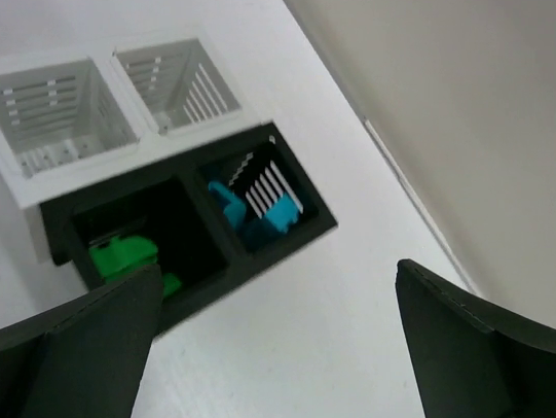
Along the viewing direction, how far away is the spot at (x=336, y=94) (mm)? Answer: 591mm
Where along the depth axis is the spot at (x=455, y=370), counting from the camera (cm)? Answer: 9.2cm
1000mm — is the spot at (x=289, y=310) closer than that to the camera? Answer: yes
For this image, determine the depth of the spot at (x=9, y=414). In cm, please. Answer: 7.0cm
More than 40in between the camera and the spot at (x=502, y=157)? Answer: no
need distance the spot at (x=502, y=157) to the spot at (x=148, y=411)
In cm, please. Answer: 46.5cm
